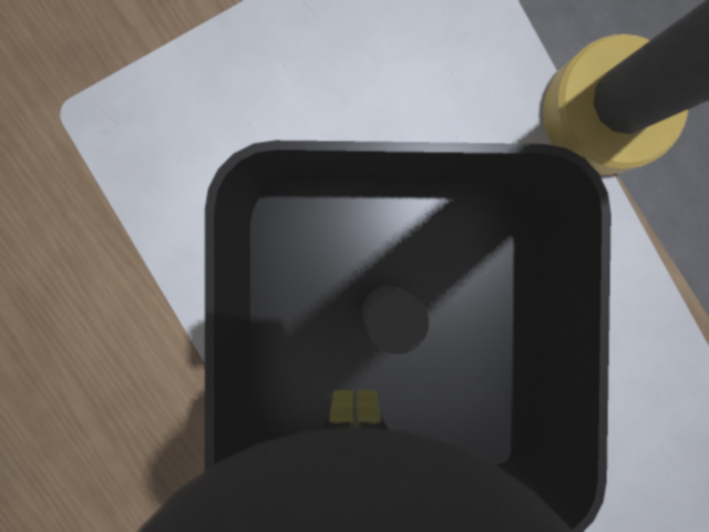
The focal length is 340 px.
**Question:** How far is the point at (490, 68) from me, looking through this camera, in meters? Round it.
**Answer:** 0.24 m

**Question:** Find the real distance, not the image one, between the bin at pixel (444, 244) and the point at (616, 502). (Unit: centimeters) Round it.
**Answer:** 23 cm

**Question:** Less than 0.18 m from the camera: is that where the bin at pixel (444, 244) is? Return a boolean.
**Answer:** False

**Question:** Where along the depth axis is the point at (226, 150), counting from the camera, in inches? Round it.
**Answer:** 9 in

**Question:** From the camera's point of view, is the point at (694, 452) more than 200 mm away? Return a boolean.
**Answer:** True

